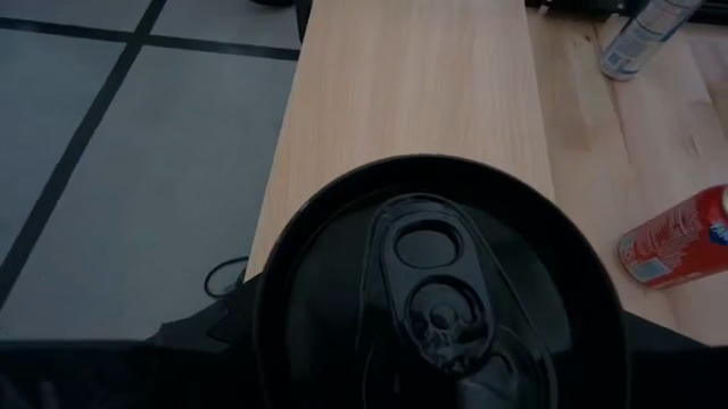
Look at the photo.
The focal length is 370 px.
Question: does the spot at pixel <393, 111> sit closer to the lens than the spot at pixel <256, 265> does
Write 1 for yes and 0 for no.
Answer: 0

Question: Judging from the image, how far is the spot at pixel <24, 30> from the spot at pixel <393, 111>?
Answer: 224.8 centimeters

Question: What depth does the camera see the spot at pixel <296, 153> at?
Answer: 25.9 centimeters

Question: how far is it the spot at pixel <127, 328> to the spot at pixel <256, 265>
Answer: 116.3 centimeters

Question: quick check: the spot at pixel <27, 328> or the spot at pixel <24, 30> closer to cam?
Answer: the spot at pixel <27, 328>

